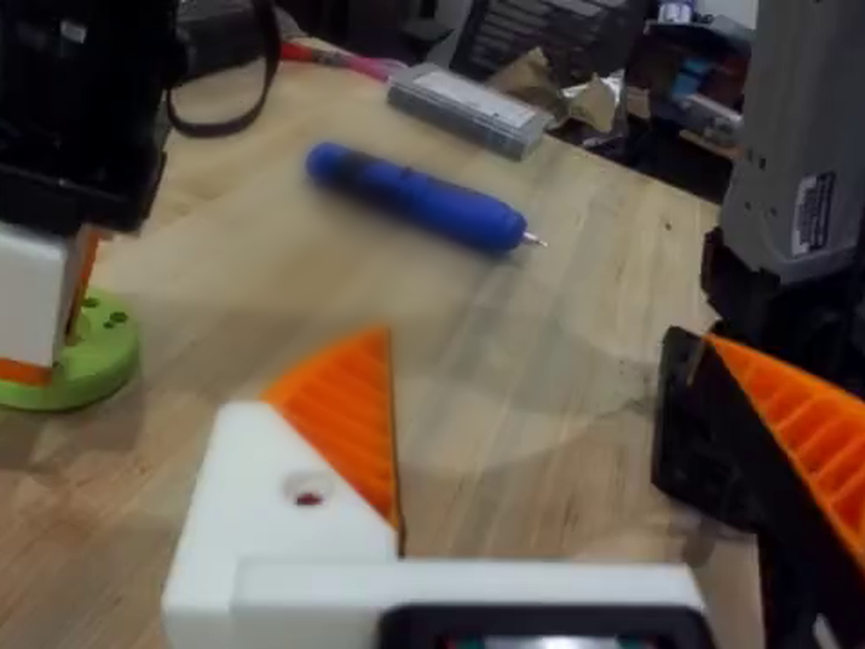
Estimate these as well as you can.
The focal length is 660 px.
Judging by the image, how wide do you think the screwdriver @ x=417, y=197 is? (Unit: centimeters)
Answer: 4.5
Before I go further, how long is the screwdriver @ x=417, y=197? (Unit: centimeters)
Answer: 22.8
